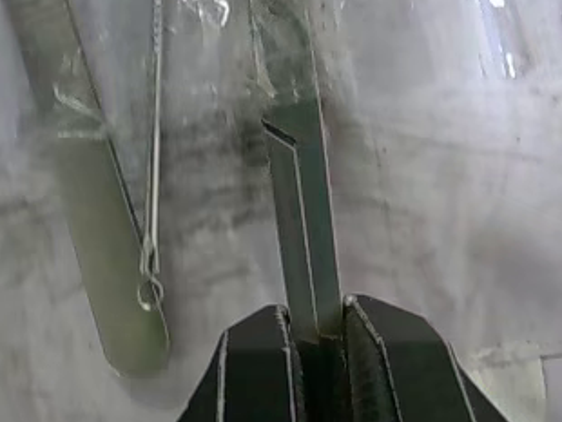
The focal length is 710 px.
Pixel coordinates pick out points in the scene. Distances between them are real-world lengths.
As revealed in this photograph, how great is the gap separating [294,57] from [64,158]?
0.047 m

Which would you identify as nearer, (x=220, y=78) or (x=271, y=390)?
(x=271, y=390)

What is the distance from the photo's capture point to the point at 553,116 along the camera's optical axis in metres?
0.141

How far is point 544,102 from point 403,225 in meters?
0.037

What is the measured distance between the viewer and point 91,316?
0.422 feet

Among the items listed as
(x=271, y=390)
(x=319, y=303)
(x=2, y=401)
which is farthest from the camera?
(x=2, y=401)

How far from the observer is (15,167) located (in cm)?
13.1

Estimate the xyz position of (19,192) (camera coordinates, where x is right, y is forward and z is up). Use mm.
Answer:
(-49, 131, 3)

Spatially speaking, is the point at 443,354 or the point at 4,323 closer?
the point at 443,354

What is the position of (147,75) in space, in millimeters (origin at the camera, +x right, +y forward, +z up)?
(-25, 134, 25)

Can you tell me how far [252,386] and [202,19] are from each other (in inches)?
3.30

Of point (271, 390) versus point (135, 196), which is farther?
point (135, 196)

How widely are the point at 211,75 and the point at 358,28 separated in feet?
0.097

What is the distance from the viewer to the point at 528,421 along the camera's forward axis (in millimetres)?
133

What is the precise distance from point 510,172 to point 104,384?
0.086m

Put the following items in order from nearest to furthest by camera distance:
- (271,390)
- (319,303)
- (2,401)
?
(271,390), (319,303), (2,401)

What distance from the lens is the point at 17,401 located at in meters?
0.123

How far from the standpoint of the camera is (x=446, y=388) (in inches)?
2.84

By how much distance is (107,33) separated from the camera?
5.30 inches

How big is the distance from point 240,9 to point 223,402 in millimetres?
87

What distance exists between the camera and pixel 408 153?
138 mm

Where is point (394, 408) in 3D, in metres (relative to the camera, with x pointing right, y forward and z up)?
(0.011, 0.069, -0.019)

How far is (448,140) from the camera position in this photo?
13.9 cm
